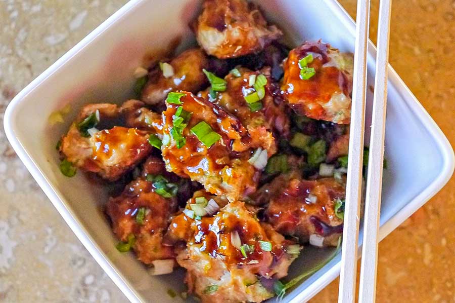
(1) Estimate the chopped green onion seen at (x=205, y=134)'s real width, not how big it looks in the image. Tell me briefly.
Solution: Best guess: 0.3 in.
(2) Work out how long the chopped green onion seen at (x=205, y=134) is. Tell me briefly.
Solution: About 0.5 in.
